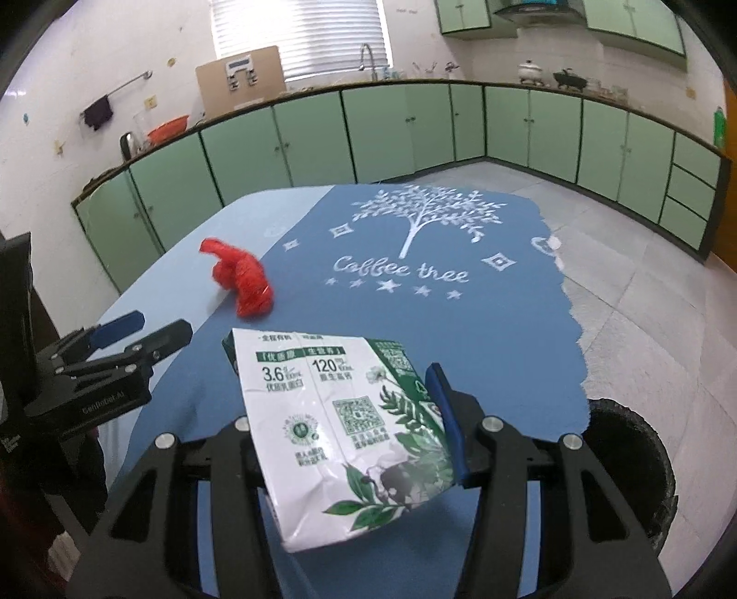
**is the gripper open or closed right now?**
it's partly open, with its jaws closed around a carton.

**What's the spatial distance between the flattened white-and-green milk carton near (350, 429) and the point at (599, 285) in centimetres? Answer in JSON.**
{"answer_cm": 122.5}

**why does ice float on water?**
ice is less dense than liquid water, so it floats.

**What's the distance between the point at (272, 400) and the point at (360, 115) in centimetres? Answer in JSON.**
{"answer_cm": 187.7}

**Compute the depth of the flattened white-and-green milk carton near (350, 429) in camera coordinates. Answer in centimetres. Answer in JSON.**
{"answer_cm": 8.1}

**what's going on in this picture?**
a robot gripper is holding a white and green carton over a table with a blue cloth, in a kitchen with pale green cabinets.

